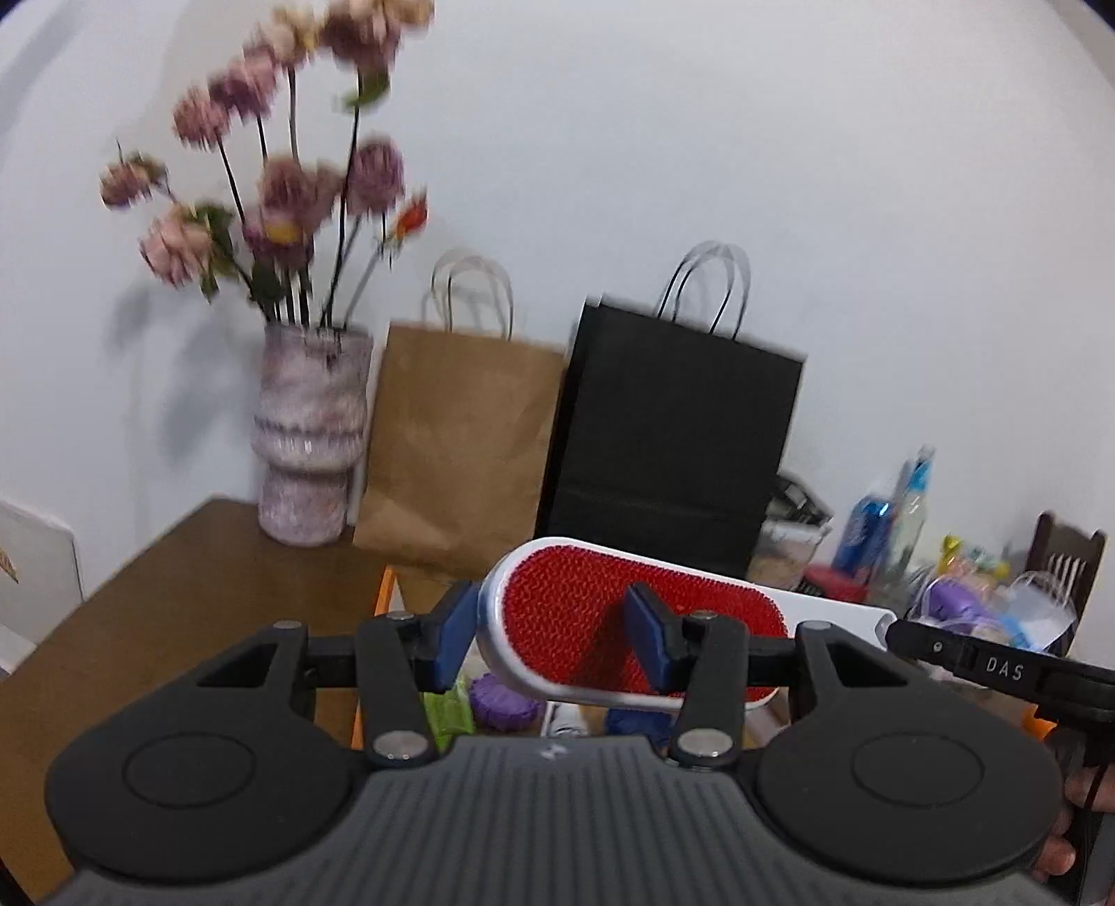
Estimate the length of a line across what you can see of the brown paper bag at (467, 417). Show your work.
Actual size: about 20.7 cm
Edges: (375, 400), (550, 433)
Size in the image = sqrt((550 - 375)^2 + (433 - 400)^2) = 178 px
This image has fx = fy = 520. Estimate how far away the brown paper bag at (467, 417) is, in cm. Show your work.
Depth = focal length * actual size / size in the image = 520 * 20.7 / 178 = 60.5 cm
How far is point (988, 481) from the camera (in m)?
0.757
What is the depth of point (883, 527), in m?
0.686
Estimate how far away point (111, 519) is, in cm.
60.3
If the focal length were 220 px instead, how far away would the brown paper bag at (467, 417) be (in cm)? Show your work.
Depth = focal length * actual size / size in the image = 220 * 20.7 / 178 = 25.6 cm
